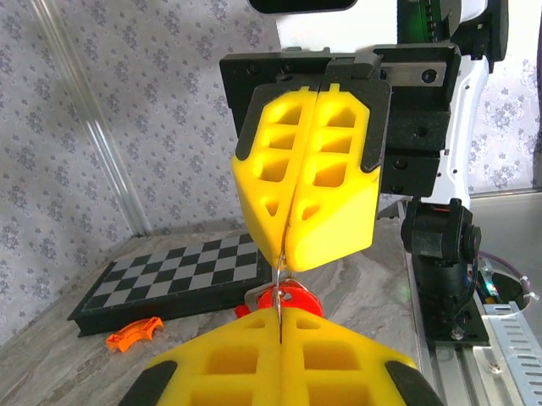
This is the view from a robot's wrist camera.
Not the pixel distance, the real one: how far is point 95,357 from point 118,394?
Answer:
0.109 m
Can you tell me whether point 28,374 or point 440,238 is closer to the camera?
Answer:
point 440,238
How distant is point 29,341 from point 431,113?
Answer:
0.757 m
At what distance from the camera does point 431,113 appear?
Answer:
0.143 m
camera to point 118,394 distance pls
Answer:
0.451 m
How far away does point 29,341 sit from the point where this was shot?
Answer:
0.607 m
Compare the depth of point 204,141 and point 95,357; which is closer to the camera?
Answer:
point 95,357
